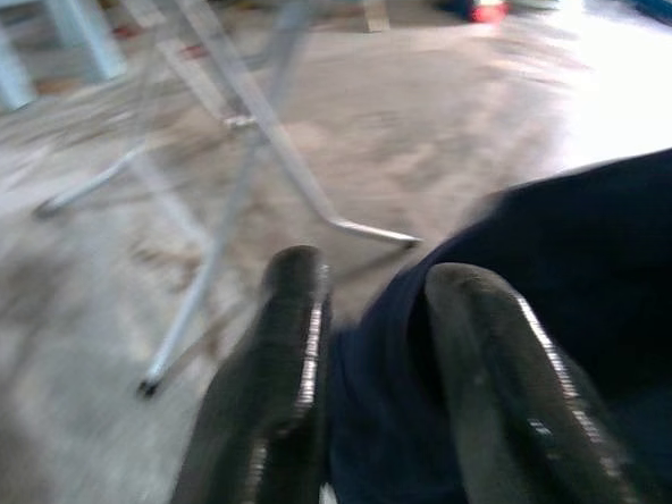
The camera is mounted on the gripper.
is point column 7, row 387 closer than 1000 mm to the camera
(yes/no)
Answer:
Yes
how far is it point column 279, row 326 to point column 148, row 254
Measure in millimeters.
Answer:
962
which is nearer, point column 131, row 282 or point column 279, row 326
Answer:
point column 279, row 326
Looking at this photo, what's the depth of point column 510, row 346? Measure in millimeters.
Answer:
66
